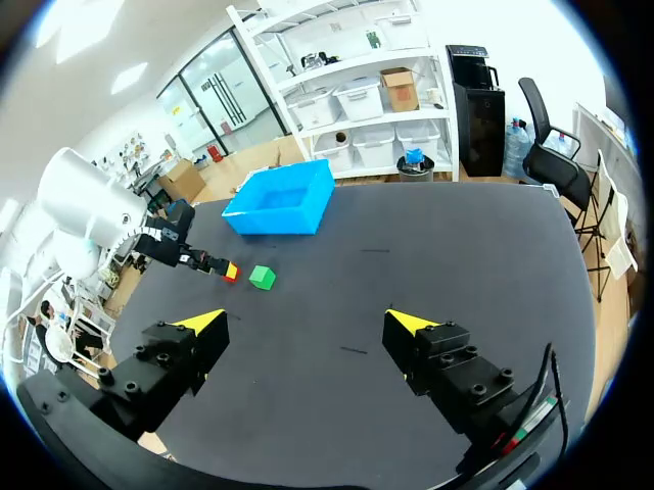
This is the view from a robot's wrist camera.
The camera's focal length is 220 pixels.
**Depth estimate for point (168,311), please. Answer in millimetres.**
422 mm

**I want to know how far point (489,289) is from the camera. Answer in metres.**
0.214 m

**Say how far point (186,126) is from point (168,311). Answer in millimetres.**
4880 mm

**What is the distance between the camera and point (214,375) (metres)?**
0.279 m

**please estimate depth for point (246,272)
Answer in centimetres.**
41.6 cm

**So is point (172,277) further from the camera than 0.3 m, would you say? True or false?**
True

